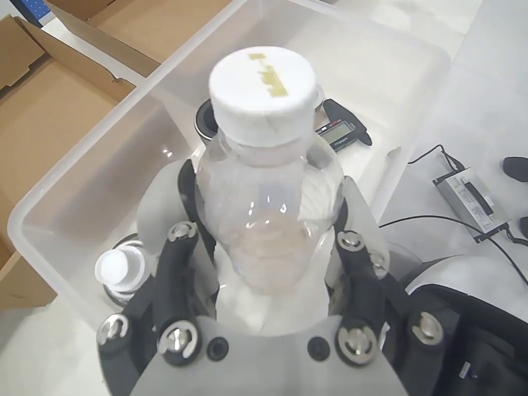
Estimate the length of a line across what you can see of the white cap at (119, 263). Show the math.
True span ≈ 2.2 cm
Edges: (116, 248), (126, 291)
Span in pixels = √((126 − 116)² + (291 − 248)²) = 44 px
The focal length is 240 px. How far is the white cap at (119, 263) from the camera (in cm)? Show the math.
Distance = focal length × true span ÷ span in pixels = 240 × 2.2 ÷ 44 = 12.0 cm
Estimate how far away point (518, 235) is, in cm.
86.1
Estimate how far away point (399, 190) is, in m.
0.994
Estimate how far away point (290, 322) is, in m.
0.200
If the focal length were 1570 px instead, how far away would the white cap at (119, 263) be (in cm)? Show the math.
Distance = focal length × true span ÷ span in pixels = 1570 × 2.2 ÷ 44 = 78.5 cm
